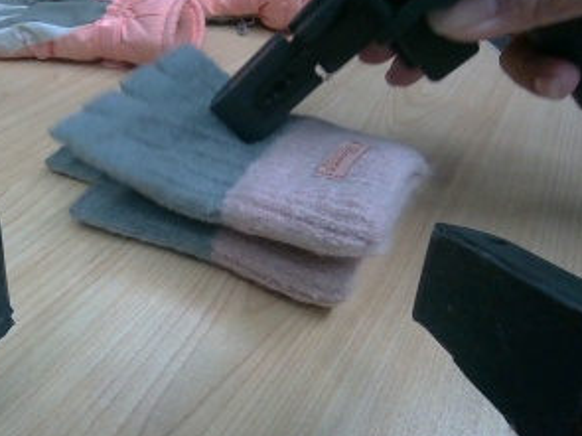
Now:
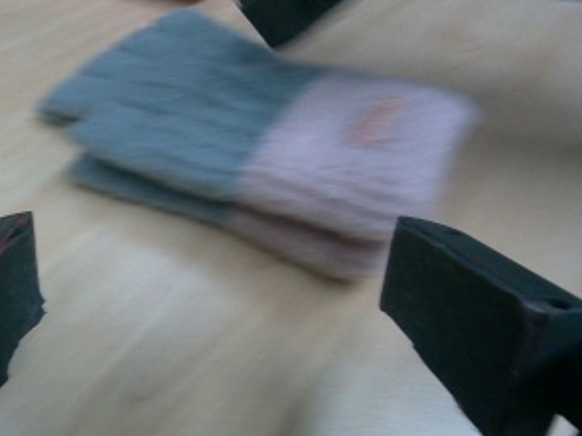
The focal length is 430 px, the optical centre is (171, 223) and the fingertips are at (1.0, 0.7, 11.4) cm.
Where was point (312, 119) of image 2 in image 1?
[288, 156]
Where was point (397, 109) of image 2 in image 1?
[358, 152]
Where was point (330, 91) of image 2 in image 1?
[303, 136]
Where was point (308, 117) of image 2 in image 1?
[284, 154]
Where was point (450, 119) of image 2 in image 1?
[404, 163]
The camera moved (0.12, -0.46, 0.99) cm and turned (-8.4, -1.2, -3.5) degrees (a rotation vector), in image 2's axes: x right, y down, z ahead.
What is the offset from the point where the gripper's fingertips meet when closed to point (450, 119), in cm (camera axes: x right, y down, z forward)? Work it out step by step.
Match in image 1: (404, 163)
Lens distortion: small, but the parallax is too slight for a reliable depth
Depth by eye ≈ 14.7 cm
Right of the camera = (x − centre x) × depth ÷ focal length = (450 − 171) × 14.7 ÷ 430 = 9.5 cm
Down from the camera = (y − centre y) × depth ÷ focal length = (119 − 223) × 14.7 ÷ 430 = -3.6 cm
From the fingertips = (right, down, depth) − fingertips = (9.5, -3.6, 14.7) − (1.0, 0.7, 11.4) = (8.5, -4.3, 3.3) cm
If I closed now, would that point be between the fingertips? no
